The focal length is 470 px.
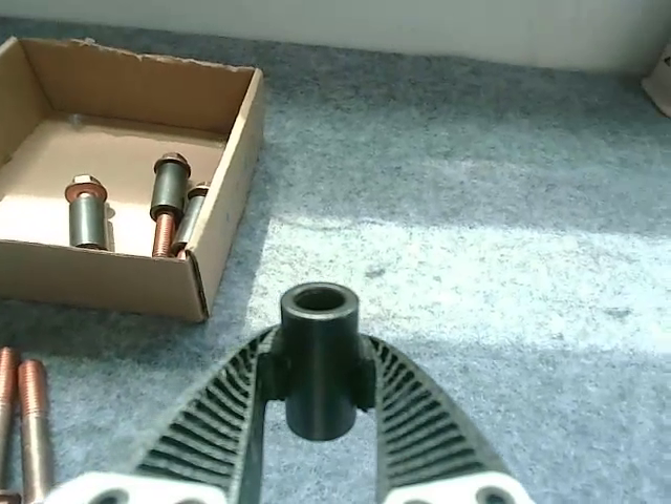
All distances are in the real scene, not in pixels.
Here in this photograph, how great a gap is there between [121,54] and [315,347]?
0.895 feet

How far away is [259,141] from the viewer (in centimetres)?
30.9

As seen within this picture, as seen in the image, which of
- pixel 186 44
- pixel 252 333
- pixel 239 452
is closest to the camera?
pixel 239 452

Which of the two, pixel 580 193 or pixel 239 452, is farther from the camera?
pixel 580 193

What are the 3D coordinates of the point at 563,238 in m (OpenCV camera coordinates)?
(0.136, -0.009, 0.299)

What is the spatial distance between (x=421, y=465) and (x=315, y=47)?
1.342 feet

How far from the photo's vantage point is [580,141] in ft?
1.219

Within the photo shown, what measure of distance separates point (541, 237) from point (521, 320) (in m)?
0.069

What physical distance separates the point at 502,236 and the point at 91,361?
235 millimetres

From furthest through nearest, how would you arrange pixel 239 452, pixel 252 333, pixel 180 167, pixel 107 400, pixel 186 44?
pixel 186 44 → pixel 180 167 → pixel 252 333 → pixel 107 400 → pixel 239 452

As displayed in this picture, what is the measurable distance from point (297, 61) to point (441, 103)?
128mm

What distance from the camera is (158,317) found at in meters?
0.233

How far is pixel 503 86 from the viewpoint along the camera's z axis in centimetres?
41.4

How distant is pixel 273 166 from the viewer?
0.315 metres

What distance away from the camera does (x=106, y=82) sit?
1.002 ft

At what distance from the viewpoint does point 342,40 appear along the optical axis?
424mm

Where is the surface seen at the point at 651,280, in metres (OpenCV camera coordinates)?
(0.182, 0.017, 0.284)

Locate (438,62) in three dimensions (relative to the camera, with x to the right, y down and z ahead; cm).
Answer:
(8.2, -17.2, 42.9)

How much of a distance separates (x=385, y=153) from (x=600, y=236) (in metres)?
0.151

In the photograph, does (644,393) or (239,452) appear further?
(644,393)

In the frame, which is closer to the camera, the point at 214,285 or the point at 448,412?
the point at 448,412

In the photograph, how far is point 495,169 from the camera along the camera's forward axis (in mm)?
338

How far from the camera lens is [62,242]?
0.253m
